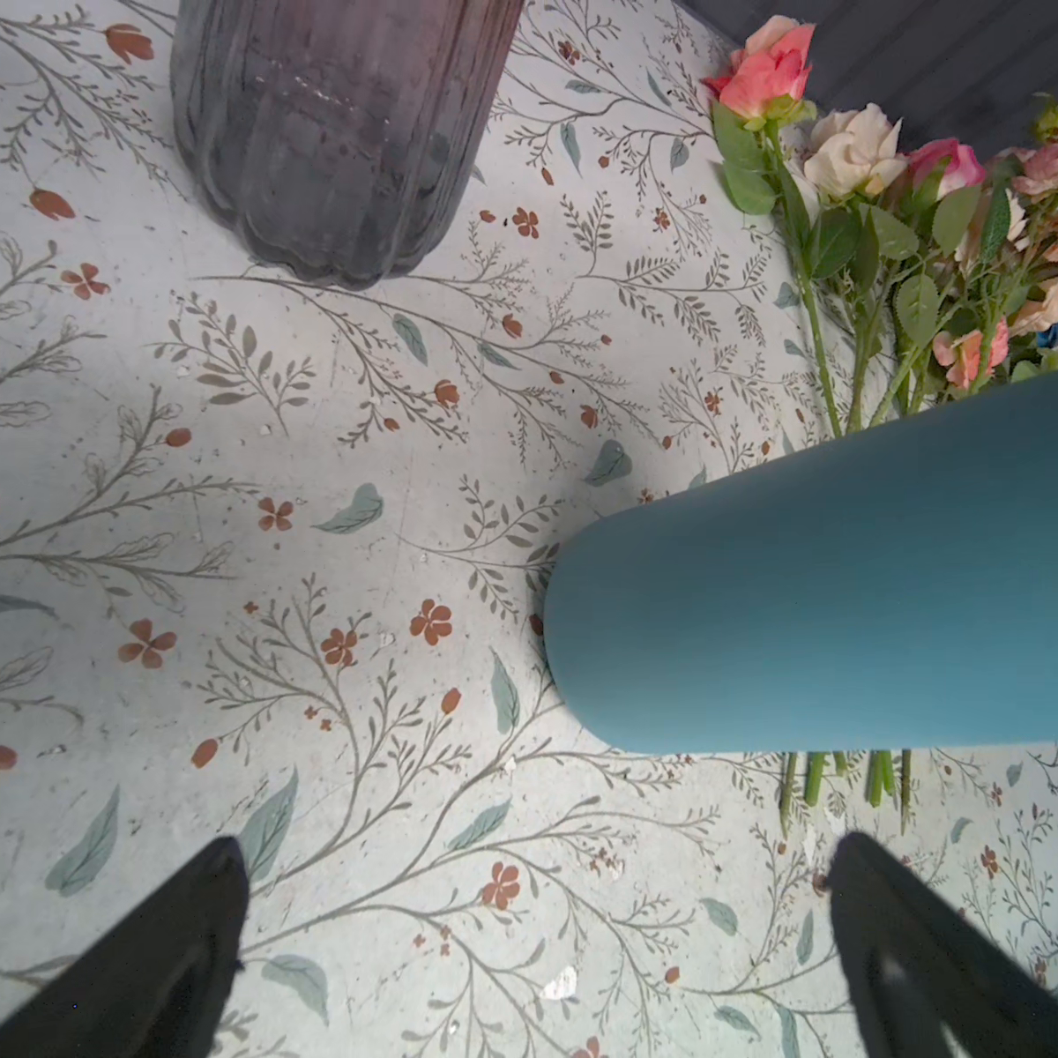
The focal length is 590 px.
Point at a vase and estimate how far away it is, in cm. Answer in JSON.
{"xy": [328, 97], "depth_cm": 16.7}
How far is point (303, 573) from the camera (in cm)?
20.9
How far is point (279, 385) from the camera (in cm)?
22.0
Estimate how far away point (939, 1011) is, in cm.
7.1
